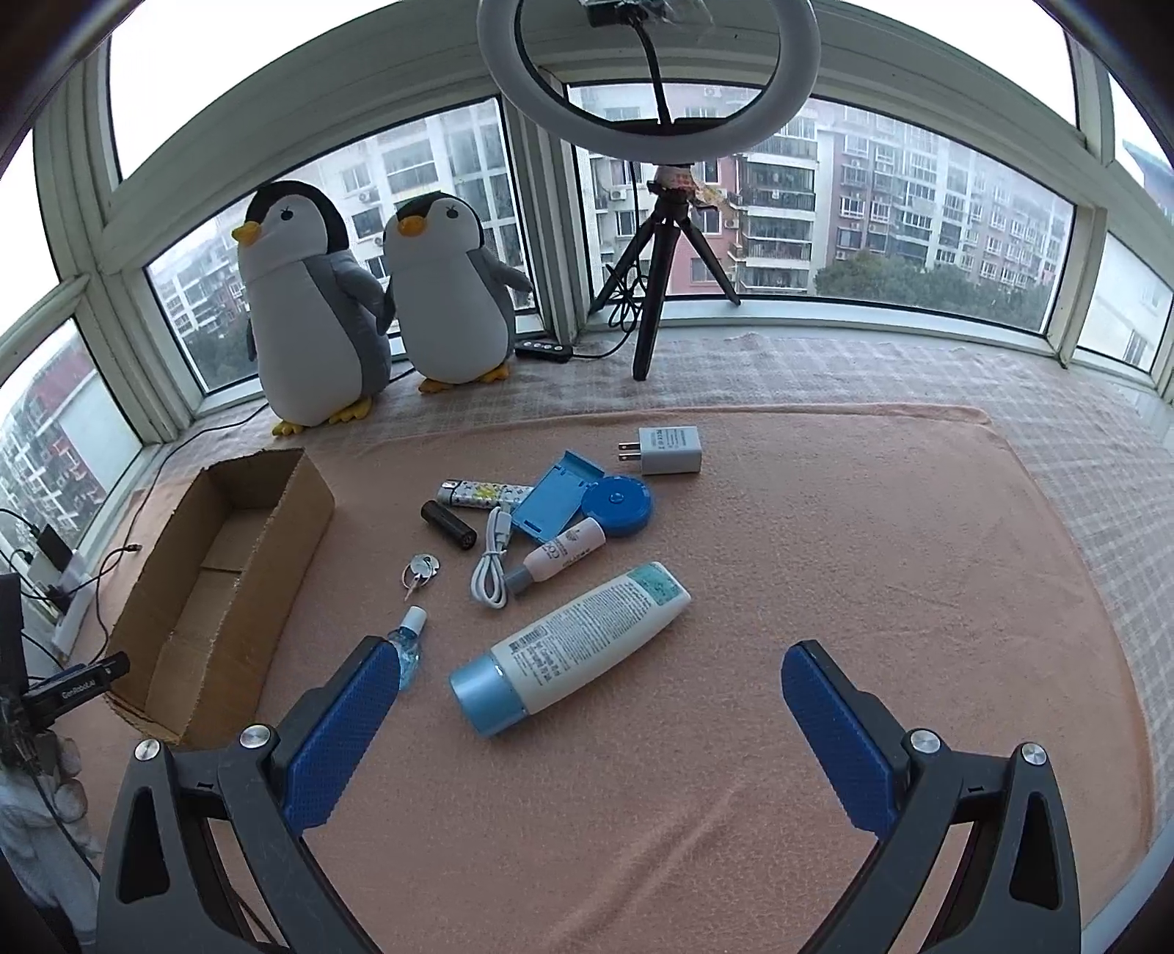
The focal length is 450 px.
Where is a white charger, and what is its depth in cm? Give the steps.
Position in the image: (662, 448)
Edges: (659, 427), (660, 474)
Size in the image = sqrt((660 - 659)**2 + (474 - 427)**2) = 47 px
True size ~ 3.7 cm
Distance from the camera = focal length * true size / size in the image = 450 * 3.7 / 47 = 35.4 cm
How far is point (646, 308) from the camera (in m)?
0.41
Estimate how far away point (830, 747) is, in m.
0.08
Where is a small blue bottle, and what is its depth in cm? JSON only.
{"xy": [405, 641], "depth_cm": 25.9}
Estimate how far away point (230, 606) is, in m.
0.22
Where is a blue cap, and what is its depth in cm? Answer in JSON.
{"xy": [483, 690], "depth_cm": 21.6}
